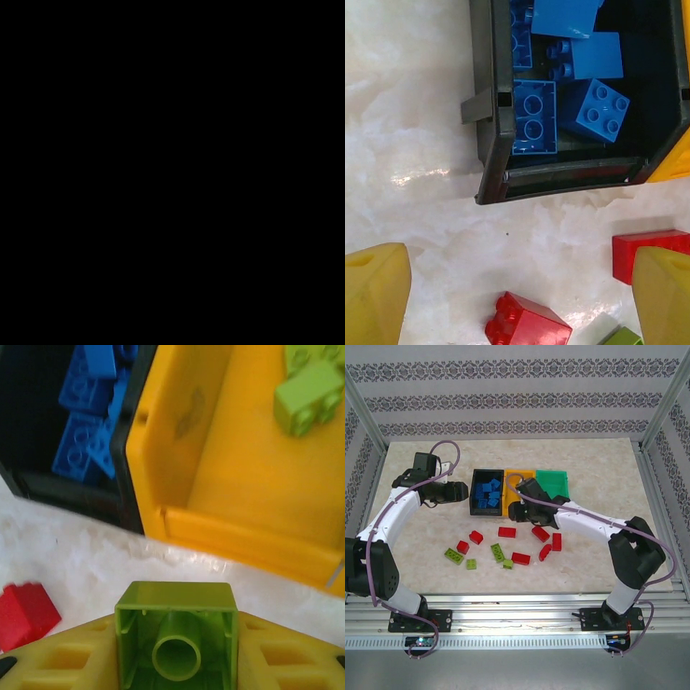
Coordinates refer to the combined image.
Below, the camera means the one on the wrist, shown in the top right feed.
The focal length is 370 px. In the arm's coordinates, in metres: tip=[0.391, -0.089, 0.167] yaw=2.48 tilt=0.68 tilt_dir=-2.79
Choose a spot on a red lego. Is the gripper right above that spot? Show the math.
Red lego: at (527, 327)
Spot straight below the gripper: (427, 207)
Offset right in the picture ≈ 0.056 m
Offset up in the picture ≈ -0.070 m
Picture right, in the arm's axes = (cos(yaw), sin(yaw)) = (cos(2.48), sin(2.48)) = (-0.789, 0.614)
Picture up, in the arm's axes = (-sin(yaw), cos(yaw)) = (-0.614, -0.789)
Move = offset right × picture right + offset up × picture up = 0.056 × (-0.789, 0.614) + (-0.070) × (-0.614, -0.789) = (-0.001, 0.090) m
Target = tip + move = (0.391, -0.089) + (-0.001, 0.090) = (0.390, 0.001) m
Length of the move = √((-0.001)² + 0.090²) = 0.090 m
Lined up (within 0.02 m)? 0.090 ≥ 0.02, so no
